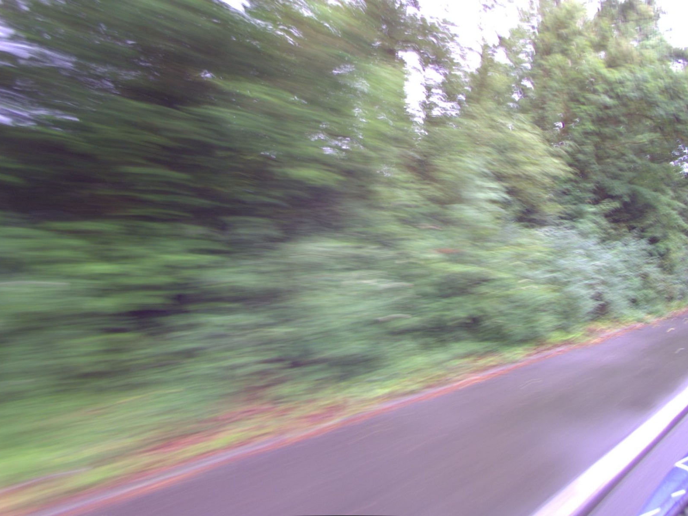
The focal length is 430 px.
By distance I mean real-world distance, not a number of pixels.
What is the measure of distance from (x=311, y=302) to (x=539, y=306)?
4.55 metres

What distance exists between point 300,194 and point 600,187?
11.4m

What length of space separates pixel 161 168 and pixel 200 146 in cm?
37

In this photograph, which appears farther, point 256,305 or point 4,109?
point 256,305

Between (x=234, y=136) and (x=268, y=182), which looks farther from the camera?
(x=268, y=182)

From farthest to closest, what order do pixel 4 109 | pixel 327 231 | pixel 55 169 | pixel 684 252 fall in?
pixel 684 252
pixel 327 231
pixel 55 169
pixel 4 109

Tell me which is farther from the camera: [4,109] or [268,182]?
[268,182]

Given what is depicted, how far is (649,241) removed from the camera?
1217cm

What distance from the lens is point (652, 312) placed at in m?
10.4

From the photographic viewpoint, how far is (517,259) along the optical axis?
6943mm

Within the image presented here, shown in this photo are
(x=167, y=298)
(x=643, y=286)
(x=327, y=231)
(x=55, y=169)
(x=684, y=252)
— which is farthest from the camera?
(x=684, y=252)

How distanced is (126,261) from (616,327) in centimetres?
883

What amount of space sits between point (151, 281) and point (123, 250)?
384 millimetres

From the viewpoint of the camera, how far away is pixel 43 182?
440 cm

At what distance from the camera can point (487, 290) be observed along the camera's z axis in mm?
6405

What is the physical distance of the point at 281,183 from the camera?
4728 millimetres

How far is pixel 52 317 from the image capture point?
356cm

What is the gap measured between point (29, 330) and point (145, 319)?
1.00 metres

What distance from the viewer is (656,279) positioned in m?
11.0

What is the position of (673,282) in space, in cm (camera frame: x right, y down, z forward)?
(884, 62, 1139)

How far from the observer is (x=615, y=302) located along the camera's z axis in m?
8.75

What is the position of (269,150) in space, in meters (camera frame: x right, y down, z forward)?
(-0.83, -1.15, 4.76)

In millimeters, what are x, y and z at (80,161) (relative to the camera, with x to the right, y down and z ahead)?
(-2357, -837, 3826)
